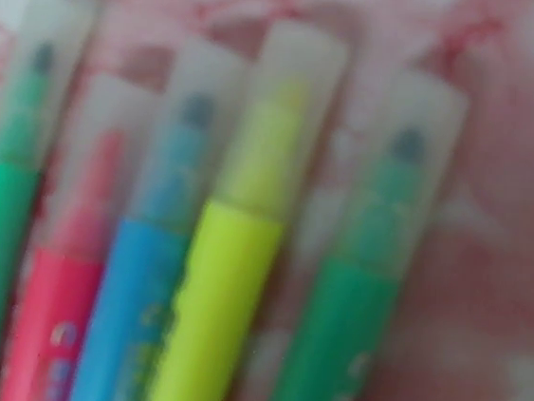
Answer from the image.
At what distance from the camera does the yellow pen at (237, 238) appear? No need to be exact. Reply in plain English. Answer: 0.11 m, roughly.
